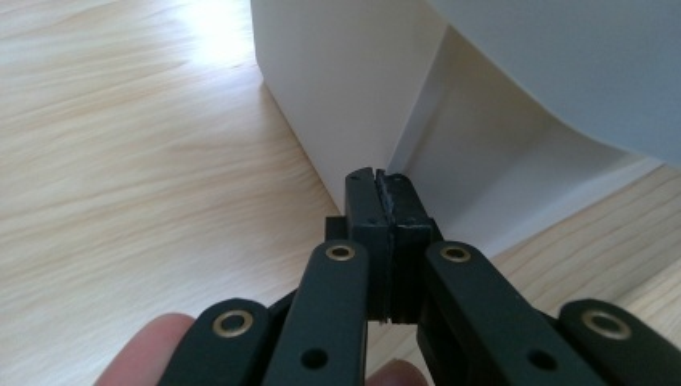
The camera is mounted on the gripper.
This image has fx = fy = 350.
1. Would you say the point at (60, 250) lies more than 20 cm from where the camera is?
no
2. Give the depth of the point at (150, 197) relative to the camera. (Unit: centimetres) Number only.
15.5
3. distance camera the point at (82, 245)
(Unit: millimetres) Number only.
140
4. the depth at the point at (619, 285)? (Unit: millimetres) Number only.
168
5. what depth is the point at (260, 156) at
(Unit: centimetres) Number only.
17.4
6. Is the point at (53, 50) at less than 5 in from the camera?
no
